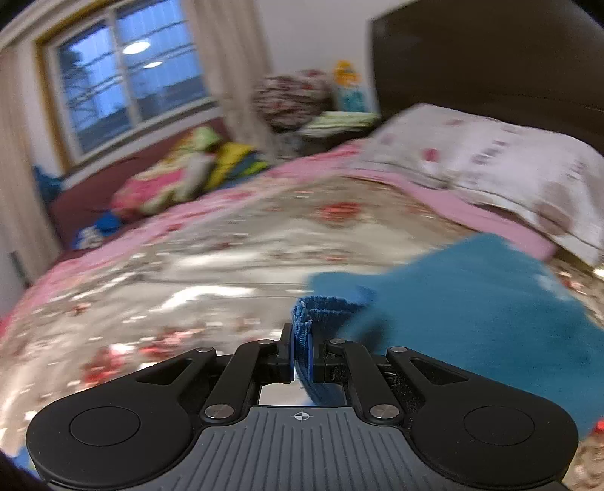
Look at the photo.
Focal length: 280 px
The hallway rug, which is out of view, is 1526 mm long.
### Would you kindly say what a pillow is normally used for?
A pillow is normally used to support the head while resting or sleeping.

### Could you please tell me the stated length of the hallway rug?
The hallway rug is stated to be 1526 mm long.

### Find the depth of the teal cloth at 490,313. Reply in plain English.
The camera is separated from the teal cloth at 490,313 by 17.8 cm.

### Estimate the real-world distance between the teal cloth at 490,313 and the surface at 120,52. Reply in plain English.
Between the teal cloth at 490,313 and the surface at 120,52, the distance is 277.3 cm.

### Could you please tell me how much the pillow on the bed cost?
I'm sorry, but the pillow's price can't be told from this photo.

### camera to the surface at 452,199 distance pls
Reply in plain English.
From the lens, the surface at 452,199 is about 47.4 cm away.

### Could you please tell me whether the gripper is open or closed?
The gripper appears to be closed, with its jaws together around a bit of blue cloth.

